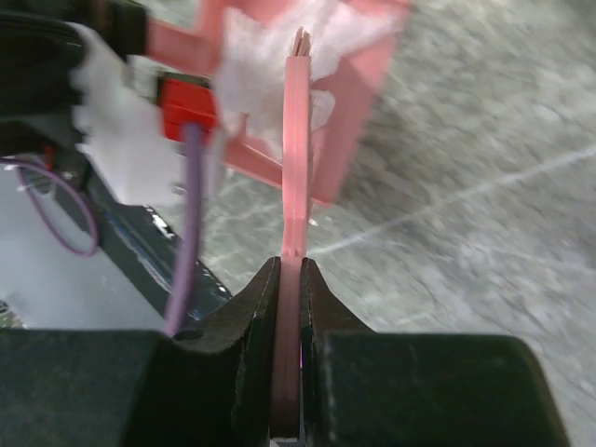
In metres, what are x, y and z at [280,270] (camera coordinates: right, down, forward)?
(-0.008, 0.017, 0.128)

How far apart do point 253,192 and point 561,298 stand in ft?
0.781

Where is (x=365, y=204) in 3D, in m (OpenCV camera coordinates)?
(0.045, -0.013, 0.273)

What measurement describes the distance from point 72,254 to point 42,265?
4.28 inches

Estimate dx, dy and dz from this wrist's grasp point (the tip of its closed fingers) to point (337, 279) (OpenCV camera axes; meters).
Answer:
(0.033, 0.031, 0.158)

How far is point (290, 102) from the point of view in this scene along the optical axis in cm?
14.4

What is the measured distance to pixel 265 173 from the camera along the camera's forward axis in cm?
29.1

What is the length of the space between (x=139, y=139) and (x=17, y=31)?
0.067 metres

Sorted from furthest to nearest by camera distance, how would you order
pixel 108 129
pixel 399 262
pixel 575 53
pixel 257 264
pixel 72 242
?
pixel 72 242 → pixel 257 264 → pixel 399 262 → pixel 575 53 → pixel 108 129

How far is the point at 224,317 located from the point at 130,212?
1.232 ft

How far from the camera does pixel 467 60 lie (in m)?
0.212

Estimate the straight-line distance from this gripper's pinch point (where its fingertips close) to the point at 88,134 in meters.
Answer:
0.117

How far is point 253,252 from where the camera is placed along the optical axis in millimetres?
345

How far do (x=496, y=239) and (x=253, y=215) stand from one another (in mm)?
195

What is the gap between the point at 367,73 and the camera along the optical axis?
0.241 metres

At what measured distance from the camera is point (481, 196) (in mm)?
232

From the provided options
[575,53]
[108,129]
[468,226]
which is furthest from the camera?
[468,226]

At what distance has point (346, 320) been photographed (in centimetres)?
8.5

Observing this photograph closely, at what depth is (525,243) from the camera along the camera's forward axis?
0.228m

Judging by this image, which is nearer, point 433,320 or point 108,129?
point 108,129

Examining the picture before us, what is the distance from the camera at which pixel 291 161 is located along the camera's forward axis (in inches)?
5.60

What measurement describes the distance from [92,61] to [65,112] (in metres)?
0.034

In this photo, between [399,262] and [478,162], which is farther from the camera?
[399,262]

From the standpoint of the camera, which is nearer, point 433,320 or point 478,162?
point 478,162

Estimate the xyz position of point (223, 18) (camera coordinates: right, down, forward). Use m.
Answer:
(-0.058, -0.145, 0.258)

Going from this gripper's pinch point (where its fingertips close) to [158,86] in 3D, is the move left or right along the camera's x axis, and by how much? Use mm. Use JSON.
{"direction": "left", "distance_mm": 52}

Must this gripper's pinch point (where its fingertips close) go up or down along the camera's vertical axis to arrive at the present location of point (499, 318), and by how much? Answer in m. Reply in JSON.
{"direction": "down", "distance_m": 0.049}
